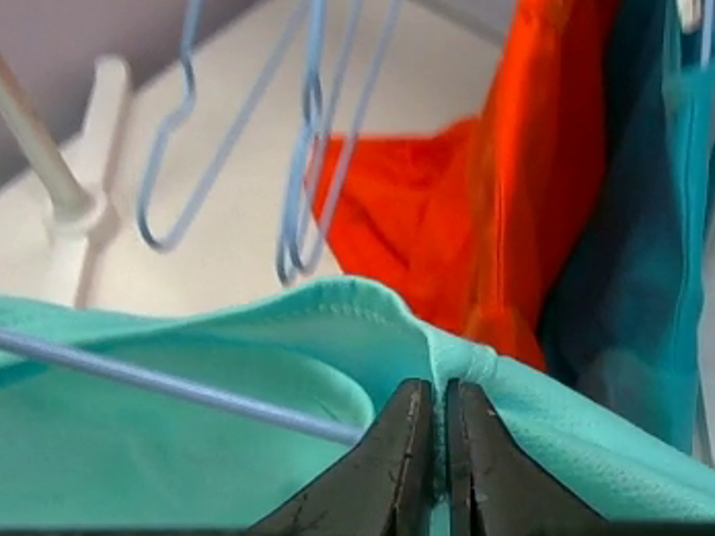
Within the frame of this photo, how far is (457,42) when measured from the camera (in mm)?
825

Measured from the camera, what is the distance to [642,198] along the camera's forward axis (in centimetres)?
41.6

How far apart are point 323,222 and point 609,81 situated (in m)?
0.266

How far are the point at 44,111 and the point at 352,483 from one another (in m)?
0.794

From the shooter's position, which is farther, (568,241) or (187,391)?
(568,241)

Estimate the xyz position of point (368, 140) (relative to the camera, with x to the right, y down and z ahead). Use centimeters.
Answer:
(1.2, -11.7, 75.0)

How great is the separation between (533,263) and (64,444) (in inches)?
9.88

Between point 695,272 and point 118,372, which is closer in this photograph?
point 118,372

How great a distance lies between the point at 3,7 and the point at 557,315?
53.8 cm

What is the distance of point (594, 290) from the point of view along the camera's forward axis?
1.585ft

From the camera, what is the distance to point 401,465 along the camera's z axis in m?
0.100

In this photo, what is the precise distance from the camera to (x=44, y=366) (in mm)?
211

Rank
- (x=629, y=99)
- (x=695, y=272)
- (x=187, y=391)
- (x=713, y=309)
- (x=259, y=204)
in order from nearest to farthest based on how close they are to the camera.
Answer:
(x=187, y=391)
(x=695, y=272)
(x=629, y=99)
(x=713, y=309)
(x=259, y=204)

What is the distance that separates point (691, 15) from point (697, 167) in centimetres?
10.9

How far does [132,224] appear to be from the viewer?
73.6cm

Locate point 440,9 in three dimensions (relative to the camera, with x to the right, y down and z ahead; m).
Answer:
(0.090, -0.274, 0.857)

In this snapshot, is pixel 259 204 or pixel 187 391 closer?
pixel 187 391

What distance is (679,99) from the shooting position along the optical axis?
1.102 ft

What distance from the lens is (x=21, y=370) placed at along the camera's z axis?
21.1 cm

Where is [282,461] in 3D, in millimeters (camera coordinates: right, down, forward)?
(-19, 51, 216)

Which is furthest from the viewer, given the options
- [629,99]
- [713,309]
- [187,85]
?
[187,85]

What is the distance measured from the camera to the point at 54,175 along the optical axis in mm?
673

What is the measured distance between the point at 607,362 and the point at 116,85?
0.584 m
